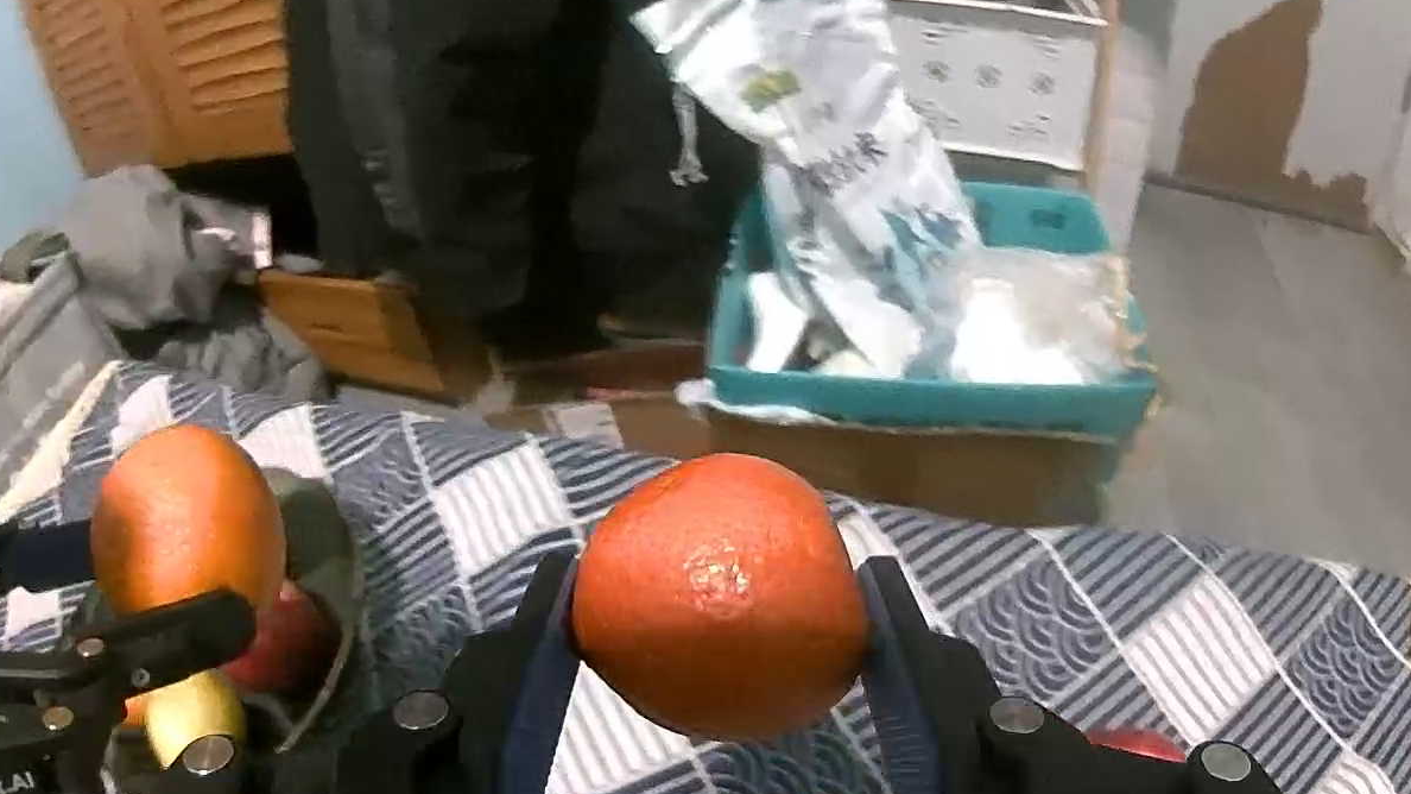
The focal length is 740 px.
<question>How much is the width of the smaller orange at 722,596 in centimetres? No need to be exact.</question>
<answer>4 cm</answer>
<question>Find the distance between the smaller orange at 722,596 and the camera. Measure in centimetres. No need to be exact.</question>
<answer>10 cm</answer>
